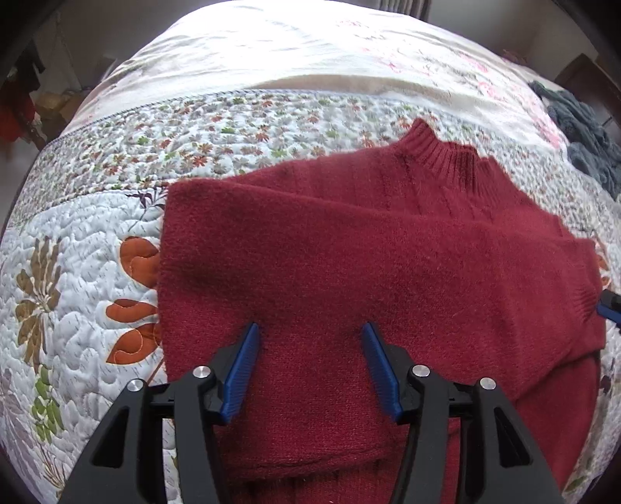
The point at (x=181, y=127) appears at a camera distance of 0.187 meters.
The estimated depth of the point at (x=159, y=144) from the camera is 0.175 meters.
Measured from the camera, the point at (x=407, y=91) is 0.246 meters away.
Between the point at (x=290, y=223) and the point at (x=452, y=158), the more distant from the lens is the point at (x=452, y=158).
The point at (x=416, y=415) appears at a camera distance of 0.057 meters.
